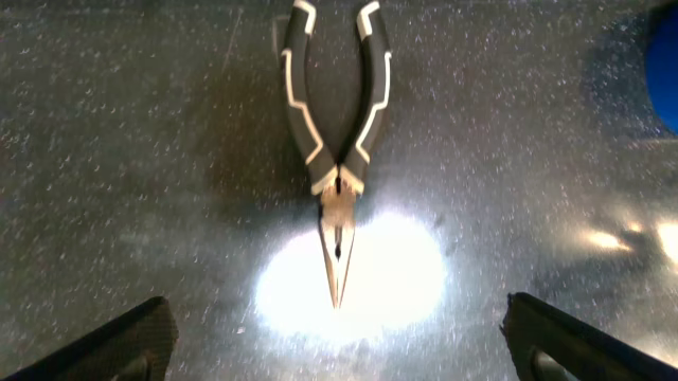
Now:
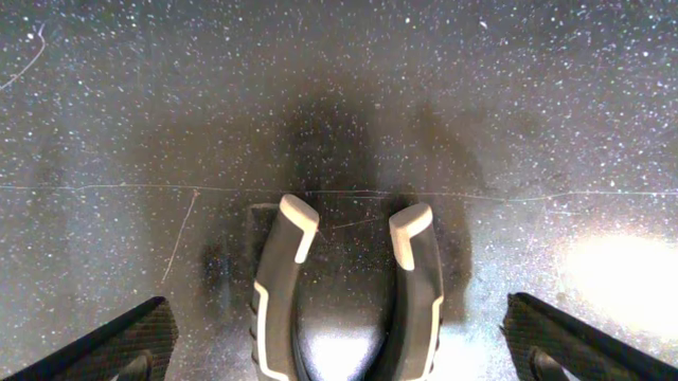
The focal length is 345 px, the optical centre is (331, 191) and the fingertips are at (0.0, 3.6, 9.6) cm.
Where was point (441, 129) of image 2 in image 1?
out of view
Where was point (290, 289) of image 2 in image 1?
[303, 52]
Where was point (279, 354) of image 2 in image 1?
[300, 88]
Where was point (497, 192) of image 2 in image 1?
[419, 4]
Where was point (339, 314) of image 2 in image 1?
[332, 94]
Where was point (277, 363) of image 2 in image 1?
[299, 95]
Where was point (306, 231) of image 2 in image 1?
[310, 12]
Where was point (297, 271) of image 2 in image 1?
[306, 39]
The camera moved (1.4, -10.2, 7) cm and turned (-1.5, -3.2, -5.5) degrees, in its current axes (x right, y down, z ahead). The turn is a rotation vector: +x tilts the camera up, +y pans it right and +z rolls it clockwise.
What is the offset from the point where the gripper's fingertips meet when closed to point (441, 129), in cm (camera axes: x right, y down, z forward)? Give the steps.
In image 1: out of view, so can't triangulate
Depth ≈ 10.7 cm
Right of the camera = (x − centre x) × depth / focal length = (441 − 331) × 10.7 / 345 = 3.4 cm
Down from the camera = (y − centre y) × depth / focal length = (129 − 191) × 10.7 / 345 = -1.9 cm
From the fingertips = (right, down, depth) − fingertips = (3.4, -1.9, 10.7) − (0.0, 3.6, 9.6) = (3.4, -5.5, 1.1) cm
If I closed now, would that point be between the fingertips? no
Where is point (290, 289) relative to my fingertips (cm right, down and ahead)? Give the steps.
In image 1: (303, 52)
Lens distortion: small
With the camera's turn undone = (303, 52) rotated by (1.5, 3.2, 5.5) degrees = (336, 41)
Shift in y = 41 − 289 = -248 px
Pixels from centre = 41 − 191 = -150 px
Depth = (focal length × move down − pixels from centre × move ahead) / shift = (345 × (-10.2) − (-150) × 7) / (-248) = (-3519 − (-1050)) / (-248) = -2469 / (-248) = 10.0 cm
Right of the camera = (x − centre x) × depth / focal length = (290 − 331) × 10.0 / 345 = -1.2 cm
Down from the camera = (y − centre y) × depth / focal length = (289 − 191) × 10.0 / 345 = 2.8 cm
From the fingertips = (right, down, depth) − fingertips = (-1.2, 2.8, 10.0) − (0.0, 3.6, 9.6) = (-1.2, -0.8, 0.4) cm
If I closed now, would that point be between the fingertips? maybe
